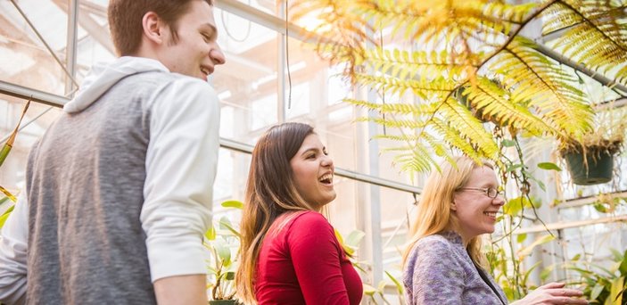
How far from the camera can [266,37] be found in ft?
14.9

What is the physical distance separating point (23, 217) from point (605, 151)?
4267mm

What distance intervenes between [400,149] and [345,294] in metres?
0.66

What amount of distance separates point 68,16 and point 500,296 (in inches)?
98.3

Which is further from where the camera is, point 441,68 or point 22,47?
point 22,47

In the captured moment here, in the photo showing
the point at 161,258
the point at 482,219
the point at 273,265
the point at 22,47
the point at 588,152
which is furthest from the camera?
the point at 588,152

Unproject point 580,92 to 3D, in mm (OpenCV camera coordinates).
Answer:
(331, -75, 859)

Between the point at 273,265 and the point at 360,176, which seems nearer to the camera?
the point at 273,265

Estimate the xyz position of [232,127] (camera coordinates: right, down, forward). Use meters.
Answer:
(-0.50, -0.16, 4.28)

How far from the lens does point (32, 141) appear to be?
326cm

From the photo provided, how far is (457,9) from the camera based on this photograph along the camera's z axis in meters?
0.71

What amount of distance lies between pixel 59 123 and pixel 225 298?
2029 millimetres

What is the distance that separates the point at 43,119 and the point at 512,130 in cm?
262

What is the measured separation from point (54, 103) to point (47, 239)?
2.38m

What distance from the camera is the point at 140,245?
2.82ft

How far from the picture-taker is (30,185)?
1.04 meters

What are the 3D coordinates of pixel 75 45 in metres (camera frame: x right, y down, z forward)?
(-1.18, -0.53, 3.43)

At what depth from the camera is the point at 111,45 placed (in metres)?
3.61

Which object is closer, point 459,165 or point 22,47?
point 459,165

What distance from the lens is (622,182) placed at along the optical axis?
556 centimetres

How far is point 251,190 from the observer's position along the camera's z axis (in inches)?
74.7

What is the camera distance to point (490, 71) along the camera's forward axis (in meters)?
0.88

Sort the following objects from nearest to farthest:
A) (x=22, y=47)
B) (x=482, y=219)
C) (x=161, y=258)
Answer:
(x=161, y=258)
(x=482, y=219)
(x=22, y=47)
